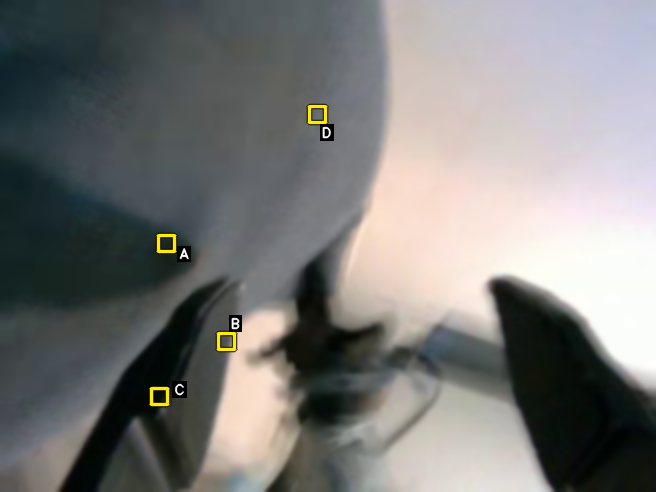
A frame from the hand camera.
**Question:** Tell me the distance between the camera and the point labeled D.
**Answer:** I'd estimate 14.9 centimetres.

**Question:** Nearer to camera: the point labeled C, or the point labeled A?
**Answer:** Looks like the point labeled C.

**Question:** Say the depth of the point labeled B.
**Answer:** 9.5 centimetres.

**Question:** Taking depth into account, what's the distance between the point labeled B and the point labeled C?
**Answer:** That's roughly 2.9 centimetres.

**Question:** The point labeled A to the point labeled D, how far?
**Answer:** Estimated: 7.6 centimetres.

